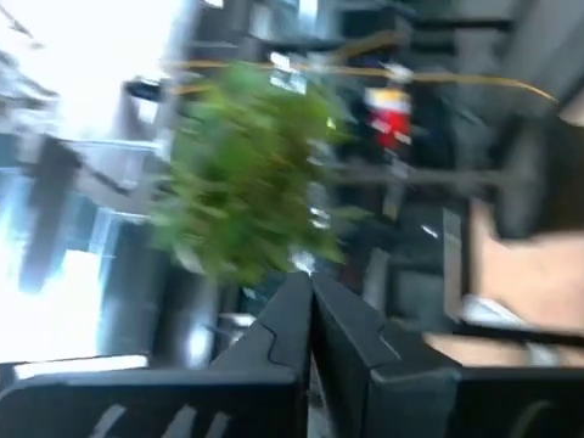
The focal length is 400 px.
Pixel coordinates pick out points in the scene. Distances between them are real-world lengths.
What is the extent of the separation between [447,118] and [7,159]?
11.628 feet

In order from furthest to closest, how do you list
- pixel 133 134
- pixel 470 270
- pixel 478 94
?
pixel 478 94 → pixel 133 134 → pixel 470 270

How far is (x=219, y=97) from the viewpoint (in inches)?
14.42

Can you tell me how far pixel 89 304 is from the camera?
2.643 meters

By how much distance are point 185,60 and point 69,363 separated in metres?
2.523

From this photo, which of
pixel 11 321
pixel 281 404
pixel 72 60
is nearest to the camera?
pixel 281 404

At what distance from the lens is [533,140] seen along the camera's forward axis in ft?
1.181

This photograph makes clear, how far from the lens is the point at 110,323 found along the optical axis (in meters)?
2.850

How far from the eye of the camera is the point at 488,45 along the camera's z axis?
11.835ft

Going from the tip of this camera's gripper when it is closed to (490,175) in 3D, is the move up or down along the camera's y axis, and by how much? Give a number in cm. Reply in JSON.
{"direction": "up", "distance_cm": 5.9}

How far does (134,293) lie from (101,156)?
44.47 inches

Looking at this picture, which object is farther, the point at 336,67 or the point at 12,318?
the point at 336,67

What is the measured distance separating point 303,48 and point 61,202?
9.092 ft

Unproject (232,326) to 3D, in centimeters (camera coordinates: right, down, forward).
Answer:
(-59.4, 107.8, 392.4)

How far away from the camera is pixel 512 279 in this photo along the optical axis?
0.585m

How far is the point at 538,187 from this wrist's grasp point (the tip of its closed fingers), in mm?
288

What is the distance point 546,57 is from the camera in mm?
2604

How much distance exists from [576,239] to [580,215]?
13.1 centimetres

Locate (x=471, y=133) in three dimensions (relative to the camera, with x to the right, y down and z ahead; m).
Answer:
(1.685, -0.808, 3.767)

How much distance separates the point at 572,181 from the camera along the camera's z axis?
31.3 cm

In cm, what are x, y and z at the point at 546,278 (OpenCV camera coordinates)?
(30.7, 7.1, 48.5)

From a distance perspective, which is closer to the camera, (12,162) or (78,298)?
(12,162)

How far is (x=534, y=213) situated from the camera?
32.2 cm

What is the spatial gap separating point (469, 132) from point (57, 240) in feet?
11.702

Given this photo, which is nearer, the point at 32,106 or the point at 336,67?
the point at 32,106

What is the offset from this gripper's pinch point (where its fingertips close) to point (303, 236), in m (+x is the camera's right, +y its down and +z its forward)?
(0.005, -0.001, 0.280)

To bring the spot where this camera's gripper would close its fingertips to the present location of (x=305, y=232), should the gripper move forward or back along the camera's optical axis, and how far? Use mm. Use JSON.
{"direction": "forward", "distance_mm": 280}
